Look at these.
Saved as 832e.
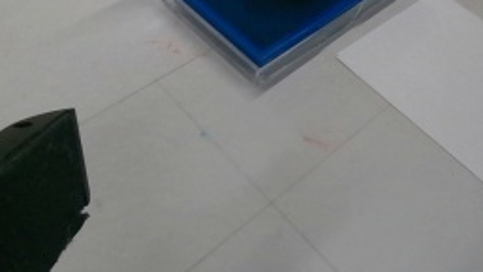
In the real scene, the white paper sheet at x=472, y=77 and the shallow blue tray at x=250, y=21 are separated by 13.5 centimeters, point to point.
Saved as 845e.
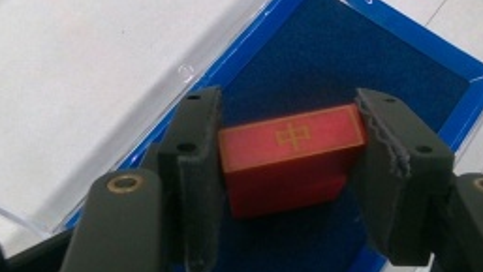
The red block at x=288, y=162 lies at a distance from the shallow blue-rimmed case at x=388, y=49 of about 7.3 centimeters.
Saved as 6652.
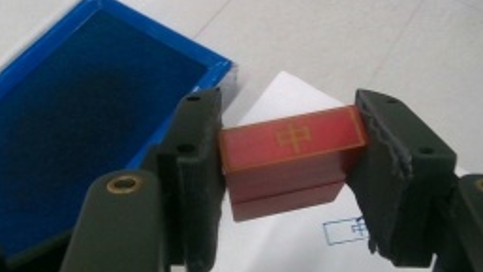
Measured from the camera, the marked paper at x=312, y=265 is 16.5 centimeters away.
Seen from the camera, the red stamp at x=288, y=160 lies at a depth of 9.7 centimeters.
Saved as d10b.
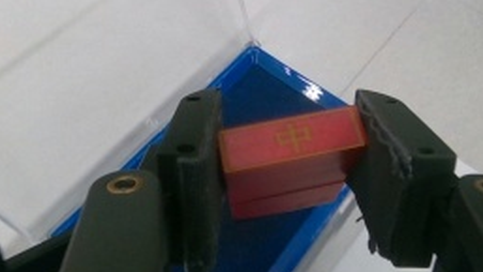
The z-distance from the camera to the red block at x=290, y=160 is 9.7 centimeters.
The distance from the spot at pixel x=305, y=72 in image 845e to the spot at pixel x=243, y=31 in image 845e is 2.6 centimeters.
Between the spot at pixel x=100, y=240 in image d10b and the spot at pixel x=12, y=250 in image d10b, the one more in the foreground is the spot at pixel x=100, y=240 in image d10b.
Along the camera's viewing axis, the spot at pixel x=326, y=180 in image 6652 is 11.1 centimeters out.
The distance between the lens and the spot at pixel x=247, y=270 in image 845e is 11.8 centimeters.
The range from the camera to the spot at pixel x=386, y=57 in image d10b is 23.3 centimeters.
